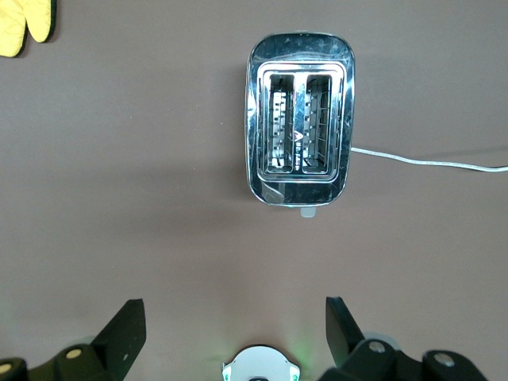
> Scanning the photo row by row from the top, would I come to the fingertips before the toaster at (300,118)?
No.
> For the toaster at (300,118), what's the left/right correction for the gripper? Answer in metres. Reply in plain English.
Taken left-right from the claw, the toaster at (300,118) is located 0.076 m right.
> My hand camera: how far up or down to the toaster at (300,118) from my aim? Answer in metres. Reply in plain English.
In the gripper frame, the vertical correction needed to align with the toaster at (300,118) is 0.131 m up.
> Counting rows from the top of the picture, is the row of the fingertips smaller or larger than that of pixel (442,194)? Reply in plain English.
The row number is larger for the fingertips.
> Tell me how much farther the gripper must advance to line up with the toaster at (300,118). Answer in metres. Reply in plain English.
The approach depth from the fingertips to the toaster at (300,118) is about 0.286 m.
